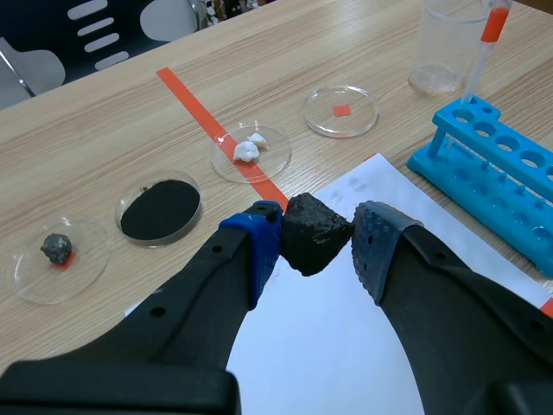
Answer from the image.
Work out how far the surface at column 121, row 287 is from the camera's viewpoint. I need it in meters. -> Approx. 0.307 meters.
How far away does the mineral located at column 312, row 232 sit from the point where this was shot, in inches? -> Approx. 5.4 inches.
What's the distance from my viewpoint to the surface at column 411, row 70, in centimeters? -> Approx. 46.3 centimeters.
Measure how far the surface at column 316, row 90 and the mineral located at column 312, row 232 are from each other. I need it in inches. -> Approx. 14.2 inches.
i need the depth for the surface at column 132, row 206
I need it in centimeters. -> Approx. 35.8 centimeters.
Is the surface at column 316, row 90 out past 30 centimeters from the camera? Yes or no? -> Yes.
